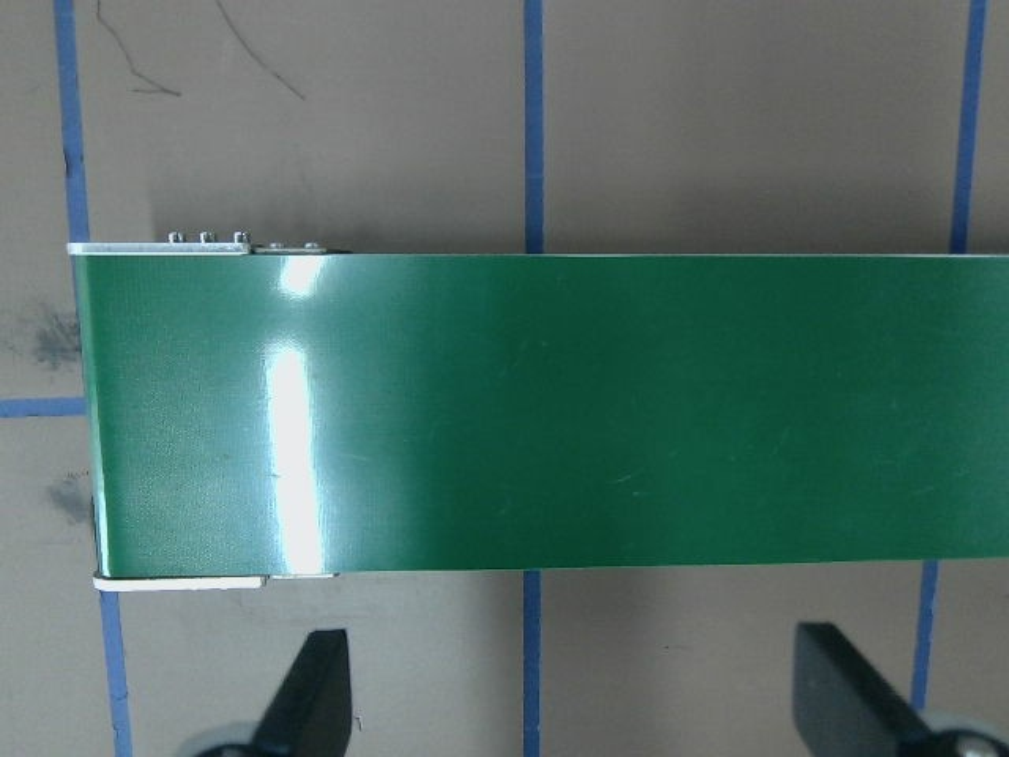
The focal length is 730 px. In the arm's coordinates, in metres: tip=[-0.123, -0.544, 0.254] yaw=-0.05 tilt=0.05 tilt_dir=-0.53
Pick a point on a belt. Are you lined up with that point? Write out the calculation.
Belt: at (552, 412)
Spot straight below the gripper: (517, 450)
Gap right in the picture ≈ 0.017 m
Gap up in the picture ≈ 0.019 m
Picture right, in the arm's axes = (cos(yaw), sin(yaw)) = (cos(-0.05), sin(-0.05)) = (0.999, -0.050)
Picture up, in the arm's axes = (-sin(yaw), cos(yaw)) = (0.050, 0.999)
Move = gap right · picture right + gap up · picture up = 0.017 · (0.999, -0.050) + 0.019 · (0.050, 0.999) = (0.018, 0.018) m
Target = tip + move = (-0.123, -0.544) + (0.018, 0.018) = (-0.105, -0.526) m
Length of the move = √(0.018² + 0.018²) = 0.025 m
Lined up (within 0.02 m)? 0.025 ≥ 0.02, so no
